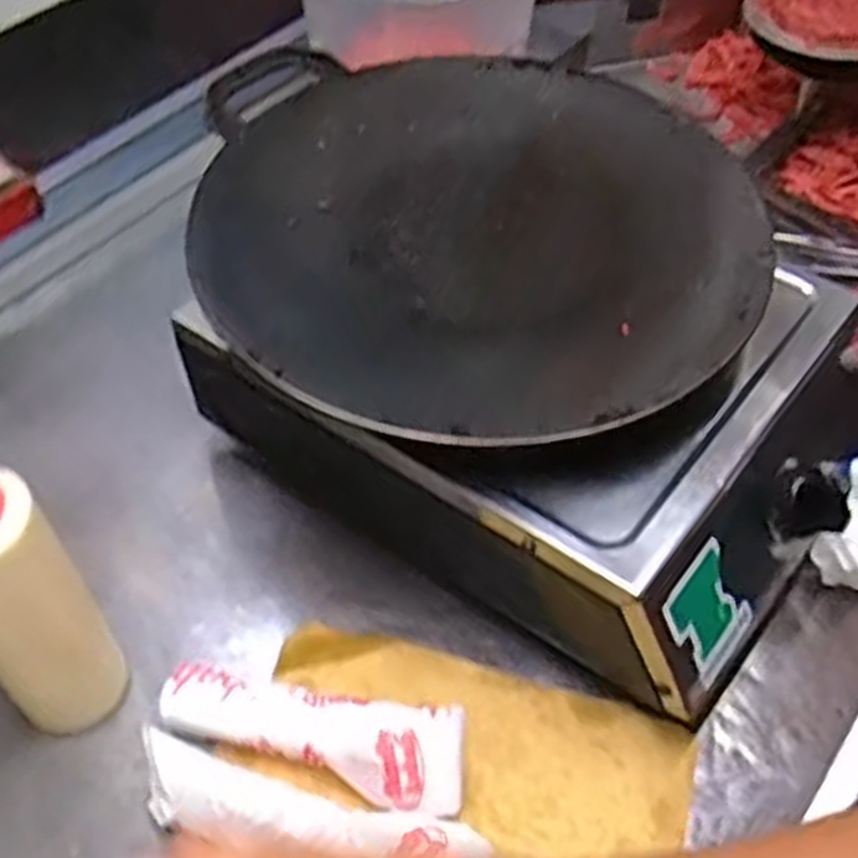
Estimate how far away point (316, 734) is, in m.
0.514
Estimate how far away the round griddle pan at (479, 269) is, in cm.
58.2
